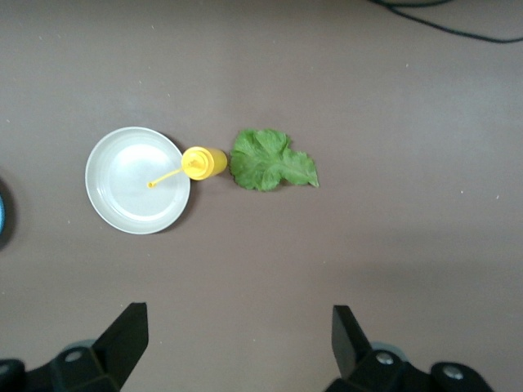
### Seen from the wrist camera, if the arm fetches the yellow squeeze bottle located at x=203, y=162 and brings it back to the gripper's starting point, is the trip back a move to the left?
no

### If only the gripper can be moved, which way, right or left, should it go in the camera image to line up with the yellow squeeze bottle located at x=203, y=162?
left

